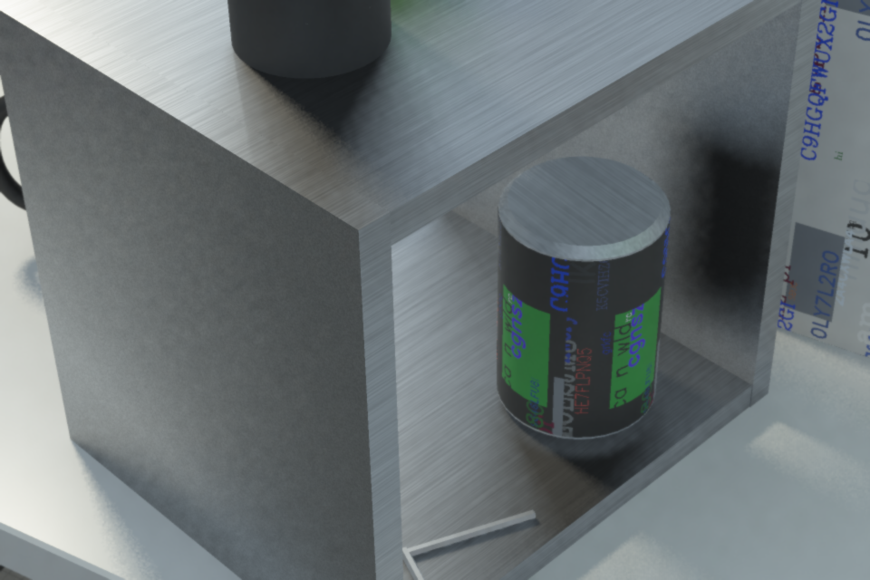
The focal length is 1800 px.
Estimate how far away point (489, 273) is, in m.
0.913
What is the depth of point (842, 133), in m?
0.815
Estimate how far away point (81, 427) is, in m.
0.825
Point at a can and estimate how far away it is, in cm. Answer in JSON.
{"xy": [580, 295], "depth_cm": 75.9}
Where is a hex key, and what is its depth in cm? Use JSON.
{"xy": [459, 538], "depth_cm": 76.5}
